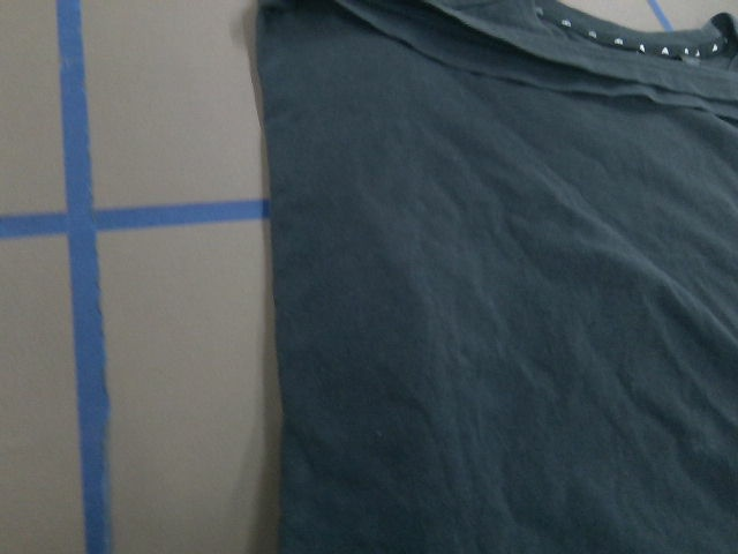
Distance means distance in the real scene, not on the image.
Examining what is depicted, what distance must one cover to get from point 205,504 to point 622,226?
24.3 centimetres

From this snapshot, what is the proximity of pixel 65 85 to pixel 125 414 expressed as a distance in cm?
14.3

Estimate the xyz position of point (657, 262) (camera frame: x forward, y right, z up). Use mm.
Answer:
(286, 154, 9)

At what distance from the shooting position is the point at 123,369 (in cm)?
18.8

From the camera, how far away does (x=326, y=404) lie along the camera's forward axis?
0.664 ft

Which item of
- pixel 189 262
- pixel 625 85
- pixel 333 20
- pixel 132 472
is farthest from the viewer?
pixel 625 85

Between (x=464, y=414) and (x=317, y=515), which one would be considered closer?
(x=317, y=515)

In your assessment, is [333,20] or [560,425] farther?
[333,20]

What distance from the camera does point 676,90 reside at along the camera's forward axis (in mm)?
352

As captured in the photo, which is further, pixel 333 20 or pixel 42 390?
pixel 333 20

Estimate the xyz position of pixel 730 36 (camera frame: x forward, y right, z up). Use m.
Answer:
(0.403, 0.273, 0.184)

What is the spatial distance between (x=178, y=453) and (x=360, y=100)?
0.583 feet

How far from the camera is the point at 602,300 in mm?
262

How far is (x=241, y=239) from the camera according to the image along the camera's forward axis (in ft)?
0.727

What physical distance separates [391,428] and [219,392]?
0.065m

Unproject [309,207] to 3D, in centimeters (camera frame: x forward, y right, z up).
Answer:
(23.4, -2.6, 3.2)

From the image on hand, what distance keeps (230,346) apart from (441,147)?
0.473 feet

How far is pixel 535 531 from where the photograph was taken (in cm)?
20.6

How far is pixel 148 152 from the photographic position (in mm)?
226

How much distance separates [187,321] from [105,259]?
39 millimetres

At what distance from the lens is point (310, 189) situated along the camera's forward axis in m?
0.237

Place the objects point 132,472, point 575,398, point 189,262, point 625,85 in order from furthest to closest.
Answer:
point 625,85, point 575,398, point 189,262, point 132,472

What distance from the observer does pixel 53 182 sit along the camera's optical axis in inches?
8.20
